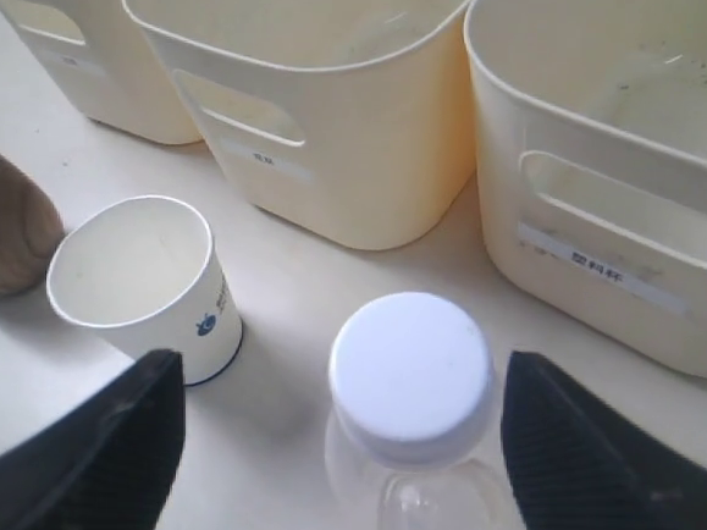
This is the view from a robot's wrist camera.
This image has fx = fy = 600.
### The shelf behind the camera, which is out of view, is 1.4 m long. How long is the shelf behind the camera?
The shelf behind the camera is 1.4 m long.

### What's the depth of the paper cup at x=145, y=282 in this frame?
327 mm

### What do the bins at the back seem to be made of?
Cream-coloured plastic.

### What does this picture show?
Two dark gripper fingers are on either side of a clear bottle with a white cap, with a white cup and cream-coloured bins nearby on a pale surface.

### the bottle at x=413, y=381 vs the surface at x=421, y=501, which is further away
the surface at x=421, y=501

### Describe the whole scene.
A pale tabletop holds a row of cream bins with handle slots and small labels along the back. In front of them are a white cup with a small blue design and a clear bottle with a white cap, which sits between two dark gripper fingers. Part of a rounded brown object shows at the left edge.

